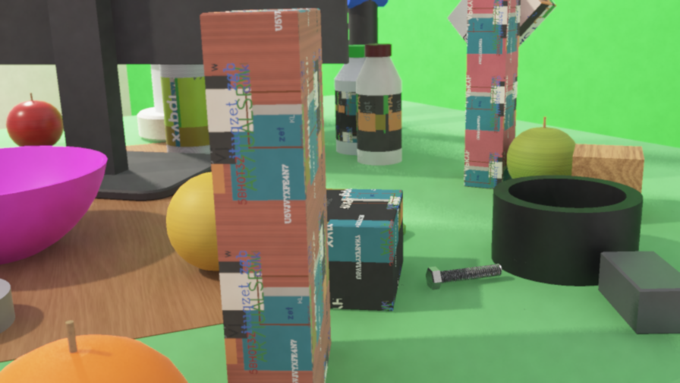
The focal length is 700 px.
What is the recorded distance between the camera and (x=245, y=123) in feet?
0.837

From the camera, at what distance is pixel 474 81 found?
0.651 metres

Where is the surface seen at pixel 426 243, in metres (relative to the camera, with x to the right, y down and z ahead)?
(0.065, 0.039, 0.524)

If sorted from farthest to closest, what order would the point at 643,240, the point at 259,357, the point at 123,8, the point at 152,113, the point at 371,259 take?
the point at 152,113
the point at 123,8
the point at 643,240
the point at 371,259
the point at 259,357

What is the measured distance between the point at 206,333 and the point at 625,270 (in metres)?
0.237

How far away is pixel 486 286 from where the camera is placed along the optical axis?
0.443m

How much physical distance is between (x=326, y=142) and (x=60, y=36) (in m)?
0.350

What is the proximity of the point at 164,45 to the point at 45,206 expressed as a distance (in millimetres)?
272

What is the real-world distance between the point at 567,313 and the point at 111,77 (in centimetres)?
50.5

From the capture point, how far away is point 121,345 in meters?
0.232

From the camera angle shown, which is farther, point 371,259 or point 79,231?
point 79,231

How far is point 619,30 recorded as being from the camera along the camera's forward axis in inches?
103.15

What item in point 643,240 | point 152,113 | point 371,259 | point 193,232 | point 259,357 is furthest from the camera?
point 152,113

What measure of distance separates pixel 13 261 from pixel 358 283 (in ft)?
0.867

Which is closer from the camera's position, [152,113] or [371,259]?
[371,259]

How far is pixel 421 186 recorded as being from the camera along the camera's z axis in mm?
685

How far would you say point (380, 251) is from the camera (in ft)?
1.314

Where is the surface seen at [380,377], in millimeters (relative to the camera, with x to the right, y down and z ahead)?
(20, 90, 340)

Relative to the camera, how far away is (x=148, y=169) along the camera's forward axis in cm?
74.3

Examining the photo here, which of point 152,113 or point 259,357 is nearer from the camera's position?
point 259,357

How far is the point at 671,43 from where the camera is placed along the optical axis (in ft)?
8.270

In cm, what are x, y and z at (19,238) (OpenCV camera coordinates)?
(-21.7, 3.2, 47.6)

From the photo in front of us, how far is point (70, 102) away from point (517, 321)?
51.7cm
